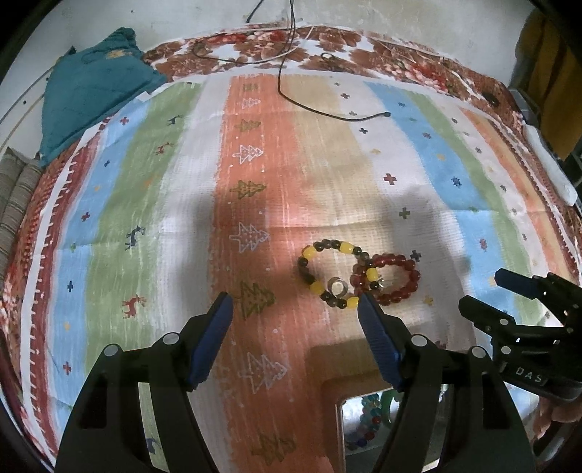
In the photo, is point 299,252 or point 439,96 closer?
point 299,252

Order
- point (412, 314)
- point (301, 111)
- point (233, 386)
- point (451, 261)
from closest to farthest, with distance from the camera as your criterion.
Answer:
point (233, 386) → point (412, 314) → point (451, 261) → point (301, 111)

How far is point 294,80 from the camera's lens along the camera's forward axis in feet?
1.296

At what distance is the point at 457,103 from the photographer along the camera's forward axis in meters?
0.476

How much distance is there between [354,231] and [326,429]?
21.1cm

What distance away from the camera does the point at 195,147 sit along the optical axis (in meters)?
0.287

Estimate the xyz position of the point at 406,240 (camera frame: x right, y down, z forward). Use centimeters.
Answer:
(13.3, 0.1, 24.5)

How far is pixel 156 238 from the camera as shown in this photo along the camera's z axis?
0.219 m

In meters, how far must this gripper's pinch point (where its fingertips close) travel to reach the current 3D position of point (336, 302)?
0.093

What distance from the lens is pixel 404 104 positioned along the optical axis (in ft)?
1.302

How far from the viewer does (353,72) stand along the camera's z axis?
459 millimetres

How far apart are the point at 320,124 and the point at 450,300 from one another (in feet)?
1.035

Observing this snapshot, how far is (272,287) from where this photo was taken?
0.690 ft

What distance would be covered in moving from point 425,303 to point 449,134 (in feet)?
1.313

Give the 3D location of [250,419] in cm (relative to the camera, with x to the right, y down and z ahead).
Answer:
(-3.9, 15.7, 14.6)

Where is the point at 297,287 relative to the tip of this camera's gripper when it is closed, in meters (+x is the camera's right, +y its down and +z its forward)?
(0.003, 0.011, 0.083)

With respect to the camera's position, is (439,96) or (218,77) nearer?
(218,77)

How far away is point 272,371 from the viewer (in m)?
0.171

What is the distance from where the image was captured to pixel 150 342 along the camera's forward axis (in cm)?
17.2

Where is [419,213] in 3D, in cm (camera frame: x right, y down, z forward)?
(16.3, -3.6, 26.0)

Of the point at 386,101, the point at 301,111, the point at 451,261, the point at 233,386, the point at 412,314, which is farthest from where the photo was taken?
the point at 386,101

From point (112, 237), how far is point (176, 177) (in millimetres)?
119

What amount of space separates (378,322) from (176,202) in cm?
24.8

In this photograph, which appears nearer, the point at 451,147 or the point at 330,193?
the point at 330,193

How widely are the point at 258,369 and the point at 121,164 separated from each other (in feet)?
1.195

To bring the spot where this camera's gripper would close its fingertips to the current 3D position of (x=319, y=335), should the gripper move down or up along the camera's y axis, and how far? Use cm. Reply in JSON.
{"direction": "down", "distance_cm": 5.3}

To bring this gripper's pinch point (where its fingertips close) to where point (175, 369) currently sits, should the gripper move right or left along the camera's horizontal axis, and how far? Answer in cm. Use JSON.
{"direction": "left", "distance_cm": 4.1}
